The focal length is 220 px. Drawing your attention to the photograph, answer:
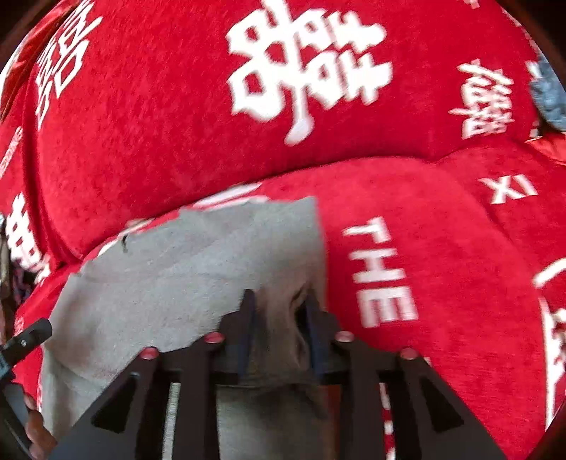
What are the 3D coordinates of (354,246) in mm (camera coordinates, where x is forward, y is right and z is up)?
(168, 62, -4)

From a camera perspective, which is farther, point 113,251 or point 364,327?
point 113,251

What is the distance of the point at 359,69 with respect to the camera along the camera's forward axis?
0.173 m

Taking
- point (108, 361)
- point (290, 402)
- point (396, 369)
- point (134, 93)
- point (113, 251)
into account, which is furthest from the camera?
point (113, 251)

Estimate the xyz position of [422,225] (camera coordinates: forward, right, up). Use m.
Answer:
(0.163, 0.129, 0.014)

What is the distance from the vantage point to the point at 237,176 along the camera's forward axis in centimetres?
27.3

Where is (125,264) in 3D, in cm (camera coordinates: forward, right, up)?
(23.6, -20.1, -3.0)

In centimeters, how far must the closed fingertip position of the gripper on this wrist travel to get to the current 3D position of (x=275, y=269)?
2.8

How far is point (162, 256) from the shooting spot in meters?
0.220

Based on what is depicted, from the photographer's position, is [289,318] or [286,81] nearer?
[289,318]

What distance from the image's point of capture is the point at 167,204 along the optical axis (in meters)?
0.292

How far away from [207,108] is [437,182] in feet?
0.933

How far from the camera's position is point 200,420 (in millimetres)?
42

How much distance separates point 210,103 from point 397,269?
0.783 feet

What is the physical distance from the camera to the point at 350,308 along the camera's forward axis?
0.435 ft

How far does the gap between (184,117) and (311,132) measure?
147 millimetres

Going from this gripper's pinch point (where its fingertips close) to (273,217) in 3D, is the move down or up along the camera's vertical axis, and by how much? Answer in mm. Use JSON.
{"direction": "up", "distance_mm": 58}

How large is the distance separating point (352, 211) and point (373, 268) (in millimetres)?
70

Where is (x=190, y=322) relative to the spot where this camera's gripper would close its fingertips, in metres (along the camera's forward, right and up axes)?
(0.015, -0.066, -0.023)

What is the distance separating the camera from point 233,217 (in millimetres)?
221

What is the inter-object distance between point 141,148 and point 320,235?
9.28 inches

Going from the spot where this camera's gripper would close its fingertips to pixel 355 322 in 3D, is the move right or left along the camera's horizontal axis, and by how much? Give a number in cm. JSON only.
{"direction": "right", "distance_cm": 4.8}

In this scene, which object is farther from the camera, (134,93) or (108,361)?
(134,93)

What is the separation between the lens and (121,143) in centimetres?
20.4

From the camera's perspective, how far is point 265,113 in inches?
8.07

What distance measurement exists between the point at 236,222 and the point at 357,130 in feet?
0.588

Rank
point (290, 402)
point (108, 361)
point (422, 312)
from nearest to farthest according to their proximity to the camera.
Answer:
point (290, 402)
point (422, 312)
point (108, 361)
